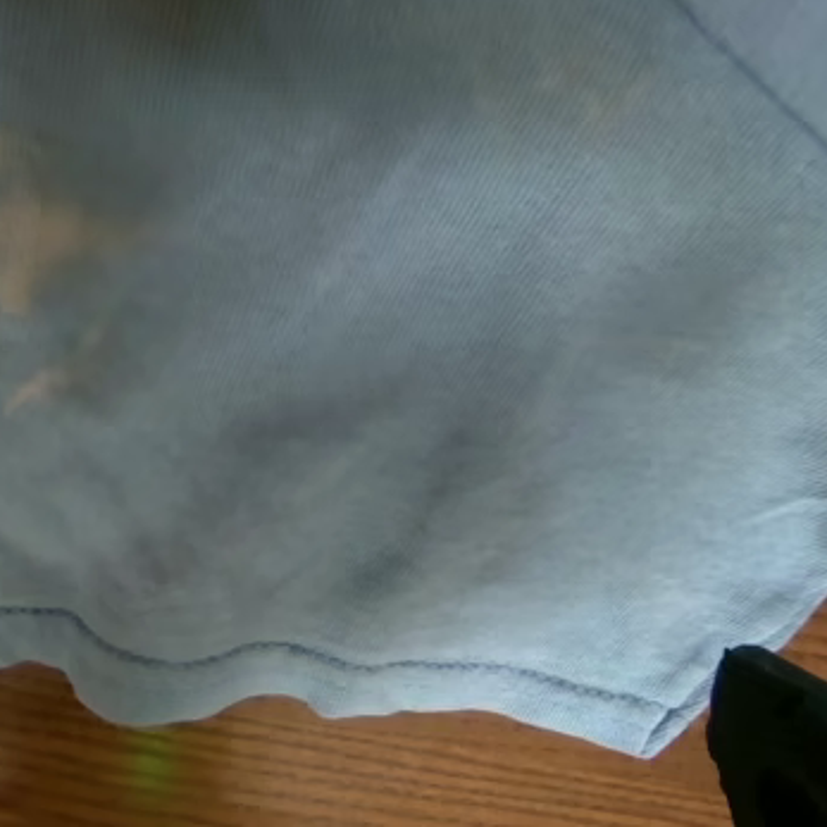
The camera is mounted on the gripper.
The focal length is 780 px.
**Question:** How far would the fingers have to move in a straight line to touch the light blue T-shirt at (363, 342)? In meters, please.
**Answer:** 0.048

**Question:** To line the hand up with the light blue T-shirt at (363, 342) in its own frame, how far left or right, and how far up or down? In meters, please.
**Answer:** right 0.003, up 0.028

